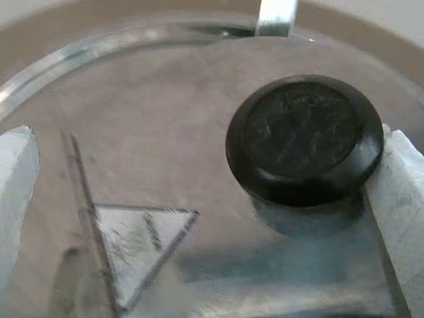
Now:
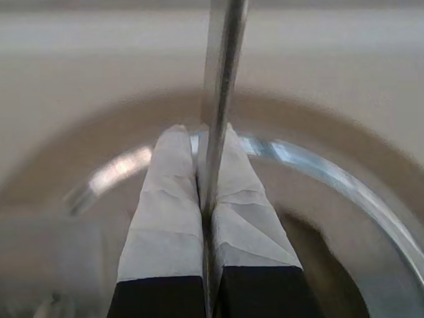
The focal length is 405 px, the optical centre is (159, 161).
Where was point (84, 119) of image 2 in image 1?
[41, 10]
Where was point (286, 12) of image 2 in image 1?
out of view
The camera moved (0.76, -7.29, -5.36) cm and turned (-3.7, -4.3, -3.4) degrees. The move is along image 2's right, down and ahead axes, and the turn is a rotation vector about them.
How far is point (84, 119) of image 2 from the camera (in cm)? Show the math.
In image 1: (41, 10)
Lens distortion: small
With the camera's turn undone = (41, 10) rotated by (3.7, 4.3, 3.4) degrees = (81, -23)
Parallax in y = -23 − 119 = -142 px
Pixels from centre = -23 − 161 = -184 px
Depth = (focal length × move down − pixels from centre × move ahead) ÷ parallax = (405 × (-7.29) − (-184) × (-5.36)) ÷ (-142) = (-2952.45 − 986.24) ÷ (-142) = -3938.69 ÷ (-142) = 27.7 cm
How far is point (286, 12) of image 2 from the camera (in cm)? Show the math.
In image 1: out of view, so can't triangulate
Depth by eye ≈ 29.8 cm
